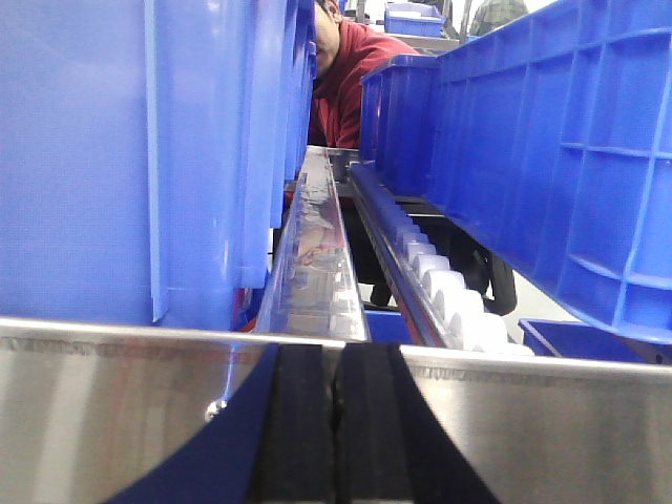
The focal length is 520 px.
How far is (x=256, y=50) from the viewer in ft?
0.733

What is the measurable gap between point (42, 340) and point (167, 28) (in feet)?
0.376

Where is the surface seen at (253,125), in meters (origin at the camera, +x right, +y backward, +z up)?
(-0.029, -0.230, 0.044)

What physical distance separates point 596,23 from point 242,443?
240mm

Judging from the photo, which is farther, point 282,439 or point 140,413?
point 140,413

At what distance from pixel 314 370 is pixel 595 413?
0.245ft

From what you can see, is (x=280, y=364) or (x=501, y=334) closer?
(x=280, y=364)

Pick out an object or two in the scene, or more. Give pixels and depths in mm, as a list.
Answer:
- white roller track [453,306]: 238 mm

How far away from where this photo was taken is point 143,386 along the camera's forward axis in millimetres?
120

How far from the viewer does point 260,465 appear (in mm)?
71

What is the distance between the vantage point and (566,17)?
25.9 cm

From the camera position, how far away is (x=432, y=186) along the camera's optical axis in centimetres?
62.0

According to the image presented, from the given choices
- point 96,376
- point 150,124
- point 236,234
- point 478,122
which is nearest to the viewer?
point 96,376

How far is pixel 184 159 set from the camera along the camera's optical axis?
199 millimetres

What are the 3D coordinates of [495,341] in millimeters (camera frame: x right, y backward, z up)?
(76, -228, -50)

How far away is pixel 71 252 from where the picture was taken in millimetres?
209

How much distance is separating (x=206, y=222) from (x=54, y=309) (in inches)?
2.80

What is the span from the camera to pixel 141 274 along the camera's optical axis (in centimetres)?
21.3
